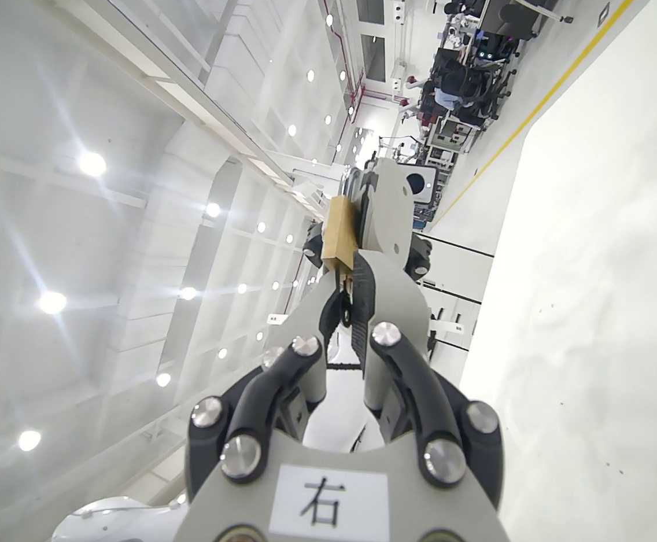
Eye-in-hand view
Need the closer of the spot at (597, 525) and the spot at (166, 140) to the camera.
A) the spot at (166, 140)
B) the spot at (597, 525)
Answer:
B
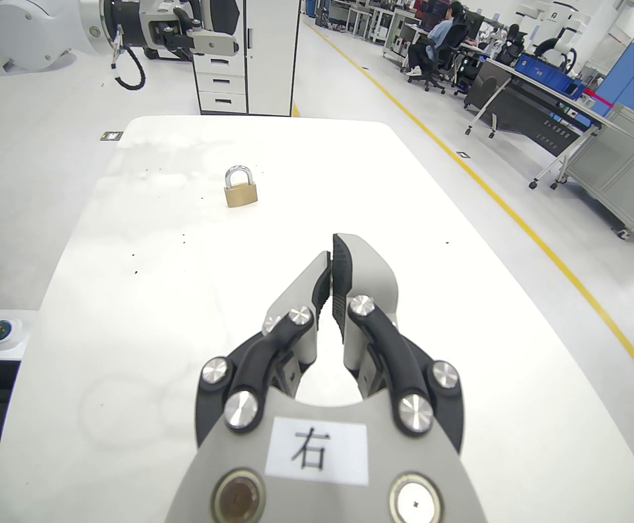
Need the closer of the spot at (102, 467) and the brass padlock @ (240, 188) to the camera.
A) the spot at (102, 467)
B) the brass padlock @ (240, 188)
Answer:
A
